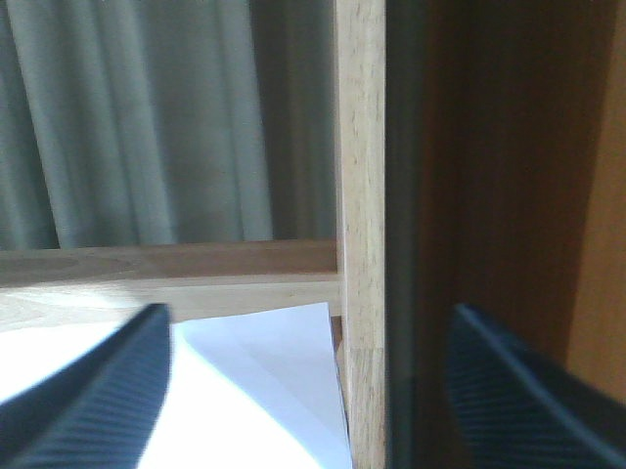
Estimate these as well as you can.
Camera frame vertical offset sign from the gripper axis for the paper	down
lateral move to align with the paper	left 3.5 cm
